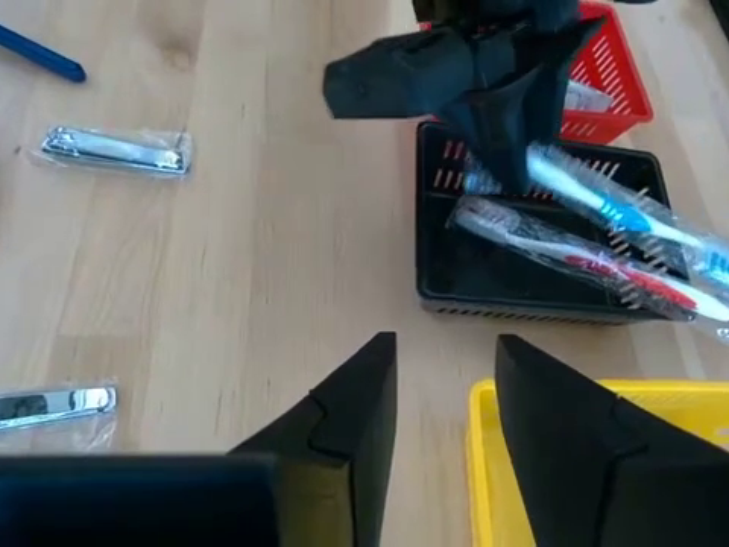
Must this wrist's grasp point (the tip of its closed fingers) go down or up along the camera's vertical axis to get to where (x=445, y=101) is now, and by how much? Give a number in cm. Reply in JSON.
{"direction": "up", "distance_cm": 8.2}

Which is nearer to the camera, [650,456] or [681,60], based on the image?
[650,456]

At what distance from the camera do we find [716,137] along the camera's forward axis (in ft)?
1.28

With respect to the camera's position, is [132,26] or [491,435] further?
[132,26]

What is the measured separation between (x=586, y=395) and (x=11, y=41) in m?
0.40

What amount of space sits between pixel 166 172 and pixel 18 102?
104 millimetres

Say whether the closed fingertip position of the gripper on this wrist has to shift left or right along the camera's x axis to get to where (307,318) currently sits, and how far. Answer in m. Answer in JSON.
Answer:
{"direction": "left", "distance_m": 0.051}

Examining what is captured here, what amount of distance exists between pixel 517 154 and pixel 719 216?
226 mm

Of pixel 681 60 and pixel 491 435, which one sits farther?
pixel 681 60

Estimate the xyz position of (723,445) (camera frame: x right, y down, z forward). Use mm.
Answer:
(187, 90, 240)

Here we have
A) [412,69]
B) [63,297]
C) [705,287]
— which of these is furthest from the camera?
[63,297]

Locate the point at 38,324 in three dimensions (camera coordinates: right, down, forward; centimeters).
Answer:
(-16.6, 2.6, 26.5)

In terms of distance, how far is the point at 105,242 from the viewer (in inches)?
11.37

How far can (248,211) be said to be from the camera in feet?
1.01

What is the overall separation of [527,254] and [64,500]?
0.911 feet

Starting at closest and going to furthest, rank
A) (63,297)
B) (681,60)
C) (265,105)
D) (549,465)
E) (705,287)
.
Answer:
(549,465) < (705,287) < (63,297) < (265,105) < (681,60)

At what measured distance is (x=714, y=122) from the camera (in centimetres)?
39.6

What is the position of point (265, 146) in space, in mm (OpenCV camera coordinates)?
(-65, -83, 330)

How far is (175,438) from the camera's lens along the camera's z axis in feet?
0.82

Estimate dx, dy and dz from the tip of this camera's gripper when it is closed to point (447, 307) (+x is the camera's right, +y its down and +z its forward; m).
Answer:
(0.025, 0.000, 0.150)

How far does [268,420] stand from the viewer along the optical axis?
0.843ft

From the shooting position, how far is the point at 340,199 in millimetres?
319

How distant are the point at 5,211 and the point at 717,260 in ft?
1.31

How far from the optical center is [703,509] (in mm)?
42

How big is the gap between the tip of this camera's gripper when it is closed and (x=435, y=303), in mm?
142

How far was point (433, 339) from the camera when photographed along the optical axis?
0.936 feet
